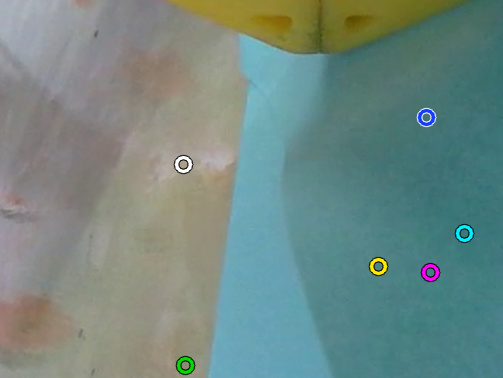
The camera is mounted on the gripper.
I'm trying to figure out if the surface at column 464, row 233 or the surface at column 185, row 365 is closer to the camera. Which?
the surface at column 464, row 233

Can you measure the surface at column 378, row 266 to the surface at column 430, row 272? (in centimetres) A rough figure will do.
1cm

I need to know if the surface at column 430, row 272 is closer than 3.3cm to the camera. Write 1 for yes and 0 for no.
0

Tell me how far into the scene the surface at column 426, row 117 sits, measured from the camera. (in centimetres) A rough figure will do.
8cm

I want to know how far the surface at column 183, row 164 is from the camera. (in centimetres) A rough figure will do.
14cm

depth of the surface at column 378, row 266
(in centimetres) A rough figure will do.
8cm

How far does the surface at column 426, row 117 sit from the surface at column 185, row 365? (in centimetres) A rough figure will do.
7cm

